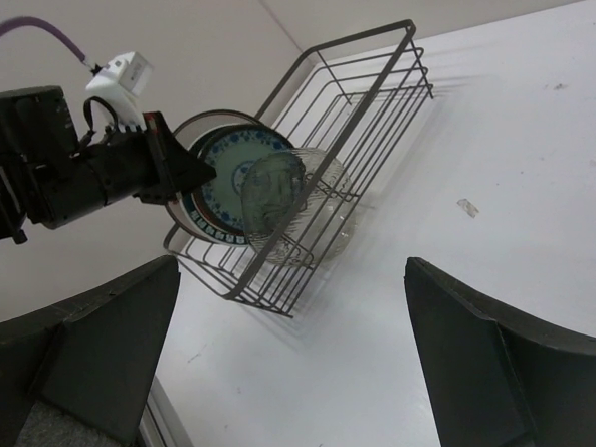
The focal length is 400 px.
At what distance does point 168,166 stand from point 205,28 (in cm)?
48.4

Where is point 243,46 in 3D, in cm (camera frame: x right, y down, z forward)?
(-11.4, -37.1, 81.8)

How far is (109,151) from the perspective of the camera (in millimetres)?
375

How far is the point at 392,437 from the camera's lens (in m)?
0.326

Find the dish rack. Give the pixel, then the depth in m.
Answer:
(367,97), 0.443 m

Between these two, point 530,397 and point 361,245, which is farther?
point 361,245

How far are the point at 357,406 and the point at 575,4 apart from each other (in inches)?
20.87

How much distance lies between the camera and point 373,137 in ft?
1.931

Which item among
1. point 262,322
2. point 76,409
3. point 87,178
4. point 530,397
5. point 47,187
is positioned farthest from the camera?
point 262,322

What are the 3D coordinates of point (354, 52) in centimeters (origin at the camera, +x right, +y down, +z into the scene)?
(11.4, -34.7, 78.8)

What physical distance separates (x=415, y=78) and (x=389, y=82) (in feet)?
0.178

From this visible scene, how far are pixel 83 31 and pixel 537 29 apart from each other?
0.695 metres

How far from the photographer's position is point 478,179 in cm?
41.6

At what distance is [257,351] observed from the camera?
0.494m

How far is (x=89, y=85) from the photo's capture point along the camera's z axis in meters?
0.374

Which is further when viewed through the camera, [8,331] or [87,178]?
[87,178]

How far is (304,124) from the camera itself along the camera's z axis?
76.7 centimetres

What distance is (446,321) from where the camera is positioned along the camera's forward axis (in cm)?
10.4
